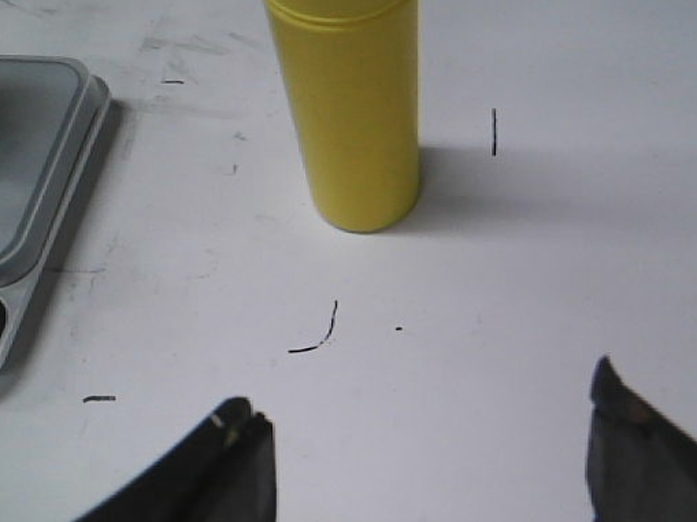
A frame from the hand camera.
Determine the axial distance between the fingertips and the scale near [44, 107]. Use a full sentence.
The forward offset of the scale from the gripper's fingertips along the gripper's axis is 11.2 inches.
What lateral offset separates the scale from the gripper's fingertips? Use a full sentence.
The side offset from the fingertips to the scale works out to 8.3 inches to the left.
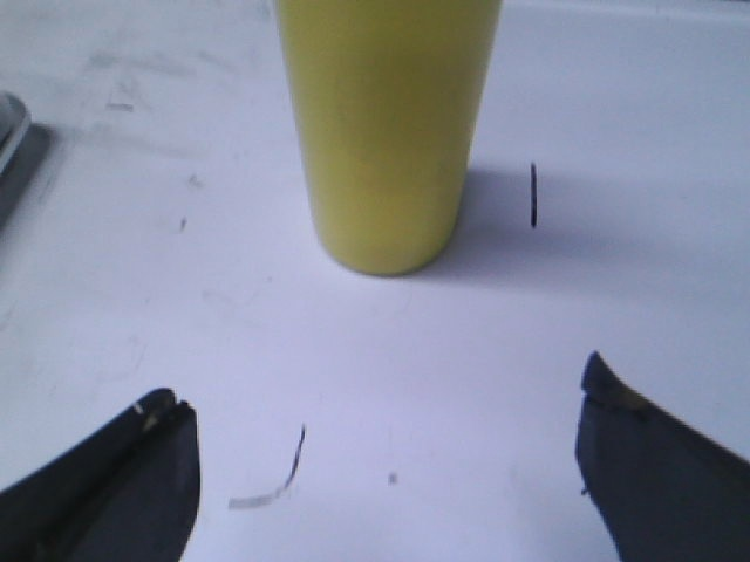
Determine the axial distance between the fingertips and the cup. Use a full sentence.
The forward offset of the cup from the gripper's fingertips along the gripper's axis is 2.2 inches.
